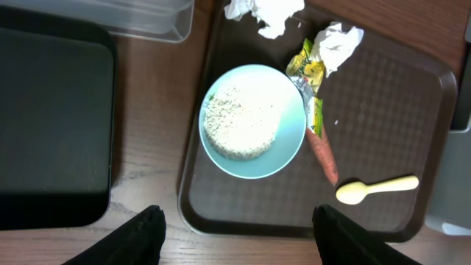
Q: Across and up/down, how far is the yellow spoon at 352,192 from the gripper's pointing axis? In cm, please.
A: Right: 16.9 centimetres and down: 15.9 centimetres.
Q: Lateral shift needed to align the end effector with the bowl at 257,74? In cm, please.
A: Right: 2.3 centimetres.
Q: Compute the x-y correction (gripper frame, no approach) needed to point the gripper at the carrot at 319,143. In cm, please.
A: Right: 10.6 centimetres and down: 7.4 centimetres.
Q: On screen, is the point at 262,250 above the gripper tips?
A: No.
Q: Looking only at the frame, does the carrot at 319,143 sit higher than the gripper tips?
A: Yes.
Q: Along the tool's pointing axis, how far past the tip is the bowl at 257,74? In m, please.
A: 0.190 metres.
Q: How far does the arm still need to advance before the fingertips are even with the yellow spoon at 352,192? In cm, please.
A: 20.4 centimetres.
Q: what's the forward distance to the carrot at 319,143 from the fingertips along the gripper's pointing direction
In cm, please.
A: 19.8 centimetres.
